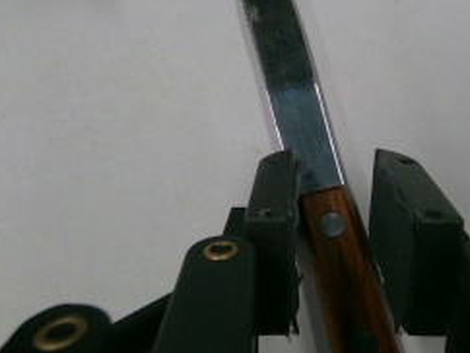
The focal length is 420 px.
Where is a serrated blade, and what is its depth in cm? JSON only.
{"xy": [292, 80], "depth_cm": 11.0}
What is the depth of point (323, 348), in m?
0.097
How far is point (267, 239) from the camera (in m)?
0.068
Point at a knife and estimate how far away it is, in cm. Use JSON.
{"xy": [354, 313], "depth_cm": 8.7}
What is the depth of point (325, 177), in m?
0.090
